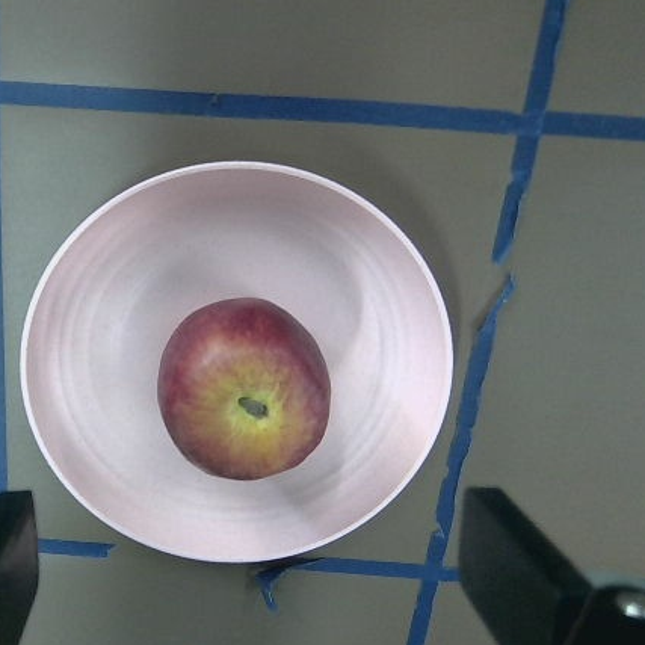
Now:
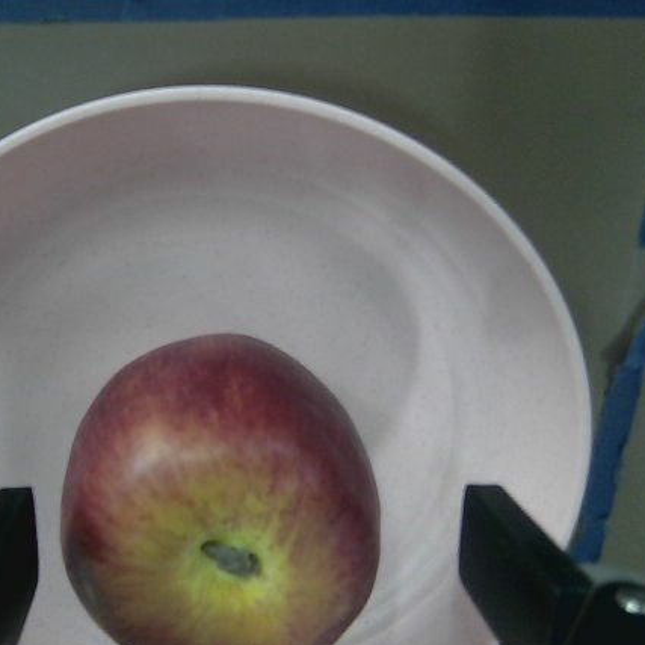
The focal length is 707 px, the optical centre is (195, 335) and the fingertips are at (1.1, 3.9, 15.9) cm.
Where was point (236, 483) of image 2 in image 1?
[259, 366]
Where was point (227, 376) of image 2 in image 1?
[255, 316]
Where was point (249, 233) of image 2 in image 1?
[268, 240]
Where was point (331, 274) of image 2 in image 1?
[313, 267]
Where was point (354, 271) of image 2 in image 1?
[327, 266]
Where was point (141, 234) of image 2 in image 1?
[205, 238]
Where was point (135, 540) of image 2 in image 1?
[206, 392]
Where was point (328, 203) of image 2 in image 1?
[314, 226]
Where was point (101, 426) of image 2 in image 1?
[186, 338]
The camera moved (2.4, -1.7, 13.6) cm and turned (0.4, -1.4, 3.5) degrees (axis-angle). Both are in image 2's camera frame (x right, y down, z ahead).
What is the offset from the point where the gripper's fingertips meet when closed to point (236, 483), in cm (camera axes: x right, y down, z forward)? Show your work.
Same point in image 1: (259, 366)
Lens distortion: small
Corrected for the turn = (259, 366) rotated by (-0.4, 1.4, -3.5) degrees = (278, 367)
Disparity in y = 367 − 483 = -116 px
Pixels from centre = 367 − 335 = 32 px
Depth = (focal length × move down − pixels from centre × move ahead) ÷ disparity = (707 × (-1.7) − 32 × 13.6) ÷ (-116) = (-1201.9 − 435.2) ÷ (-116) = -1637.1 ÷ (-116) = 14.1 cm
Right of the camera = (x − centre x) × depth ÷ focal length = (236 − 195) × 14.1 ÷ 707 = 0.8 cm
Down from the camera = (y − centre y) × depth ÷ focal length = (483 − 335) × 14.1 ÷ 707 = 3.0 cm
From the fingertips = (right, down, depth) − fingertips = (0.8, 3.0, 14.1) − (1.1, 3.9, 15.9) = (-0.3, -0.9, -1.8) cm
Between the fingers? maybe
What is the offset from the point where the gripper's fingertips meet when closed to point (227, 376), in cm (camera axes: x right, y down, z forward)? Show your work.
Same point in image 1: (255, 316)
Lens distortion: small
Corrected for the turn = (255, 316) rotated by (-0.4, 1.4, -3.5) degrees = (271, 317)
Disparity in y = 317 − 376 = -59 px
Pixels from centre = 317 − 335 = -18 px
Depth = (focal length × move down − pixels from centre × move ahead) ÷ disparity = (707 × (-1.7) − (-18) × 13.6) ÷ (-59) = (-1201.9 − (-244.8)) ÷ (-59) = -957.1 ÷ (-59) = 16.2 cm
Right of the camera = (x − centre x) × depth ÷ focal length = (227 − 195) × 16.2 ÷ 707 = 0.7 cm
Down from the camera = (y − centre y) × depth ÷ focal length = (376 − 335) × 16.2 ÷ 707 = 0.9 cm
From the fingertips = (right, down, depth) − fingertips = (0.7, 0.9, 16.2) − (1.1, 3.9, 15.9) = (-0.4, -3.0, 0.3) cm
Between the fingers? no
